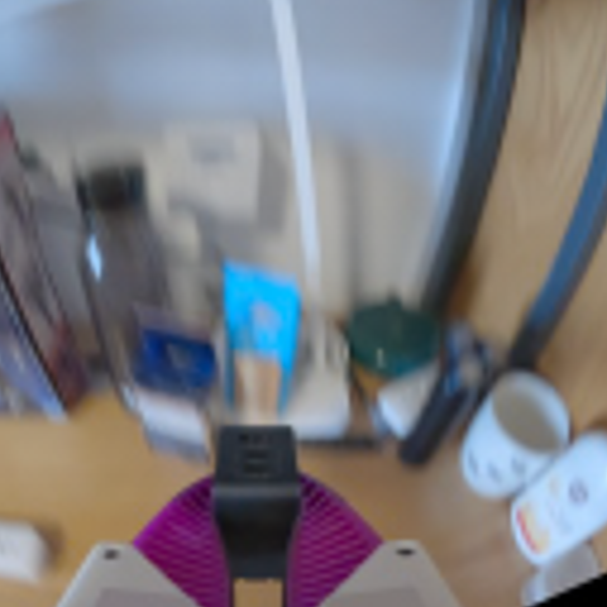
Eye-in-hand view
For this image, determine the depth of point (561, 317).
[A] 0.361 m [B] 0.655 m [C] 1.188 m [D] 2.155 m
A
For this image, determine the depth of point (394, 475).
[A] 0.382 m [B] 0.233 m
A
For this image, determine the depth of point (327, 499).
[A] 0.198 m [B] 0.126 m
B
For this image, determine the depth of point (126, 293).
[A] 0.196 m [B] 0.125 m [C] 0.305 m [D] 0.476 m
C
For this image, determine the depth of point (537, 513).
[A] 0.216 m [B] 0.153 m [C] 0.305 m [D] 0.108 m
C
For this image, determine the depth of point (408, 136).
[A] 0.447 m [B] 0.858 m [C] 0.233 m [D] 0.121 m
A
